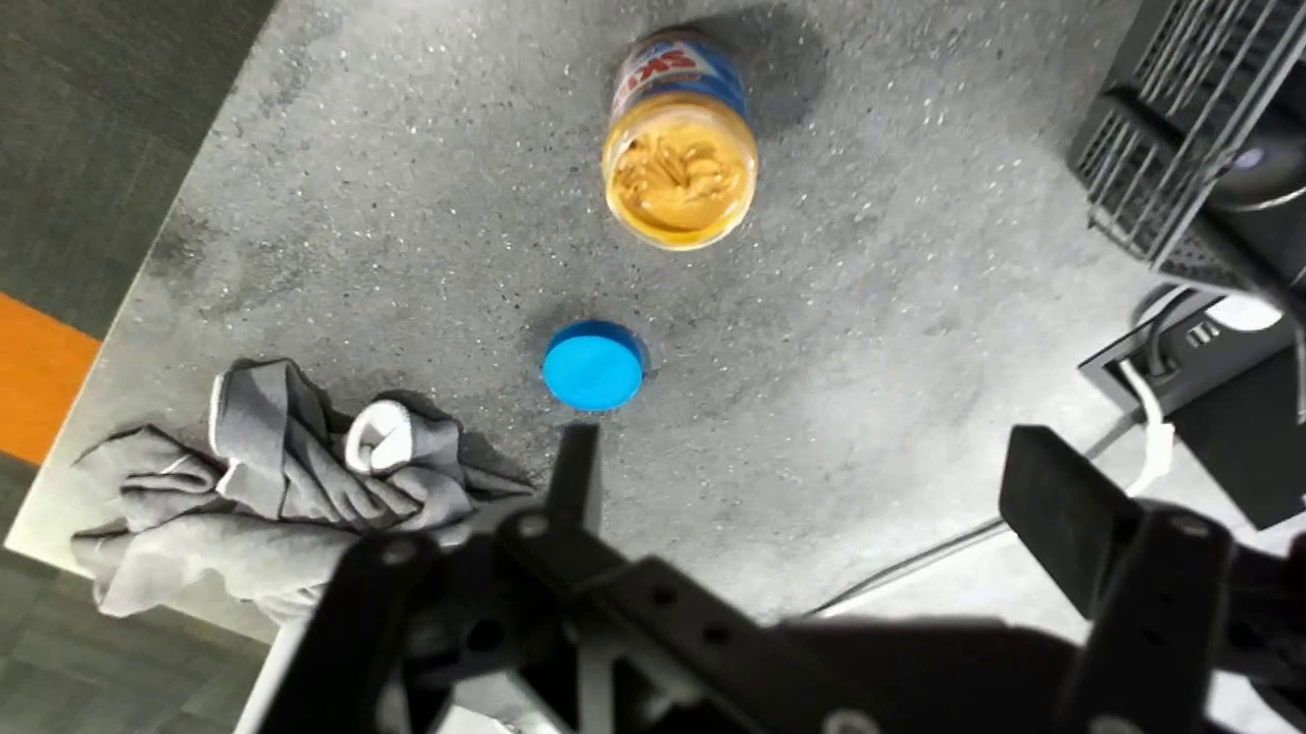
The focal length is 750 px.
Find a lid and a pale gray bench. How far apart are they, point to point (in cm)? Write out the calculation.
Lid: pixel (594, 373), depth ≈ 54.7 cm
Pale gray bench: pixel (867, 336), depth ≈ 55.3 cm
Offset across the image ≈ 20.3 cm
Depth offset = 55.3 − 54.7 = 0.6 cm
Straight-line distance = √(offset across the image² + depth offset²) = √(20.3² + 0.6²) = 20.3 cm
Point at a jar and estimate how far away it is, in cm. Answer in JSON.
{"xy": [680, 174], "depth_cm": 35.2}
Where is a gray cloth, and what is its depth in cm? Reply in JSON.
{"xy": [255, 521], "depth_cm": 57.7}
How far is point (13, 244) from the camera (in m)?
1.492
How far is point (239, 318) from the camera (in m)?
0.537
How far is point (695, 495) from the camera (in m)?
0.662
